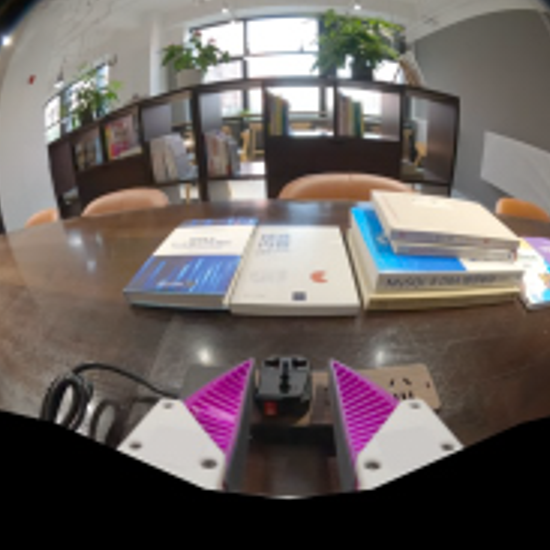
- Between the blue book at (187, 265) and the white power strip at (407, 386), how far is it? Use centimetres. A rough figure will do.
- Going straight from the white power strip at (407, 386) to the blue book at (187, 265) covers 32 centimetres.
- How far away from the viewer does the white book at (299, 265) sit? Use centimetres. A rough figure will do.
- The white book at (299, 265) has a depth from the camera of 38 centimetres.
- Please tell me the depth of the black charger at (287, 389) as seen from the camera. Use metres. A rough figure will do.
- In camera coordinates, the black charger at (287, 389) has a depth of 0.17 metres.
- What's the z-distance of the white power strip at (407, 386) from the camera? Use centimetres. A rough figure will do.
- The white power strip at (407, 386) sits 18 centimetres from the camera.
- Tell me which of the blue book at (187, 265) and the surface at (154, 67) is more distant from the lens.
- Measured from the camera, the farther of the blue book at (187, 265) and the surface at (154, 67) is the surface at (154, 67).
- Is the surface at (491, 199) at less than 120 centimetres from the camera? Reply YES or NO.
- NO.
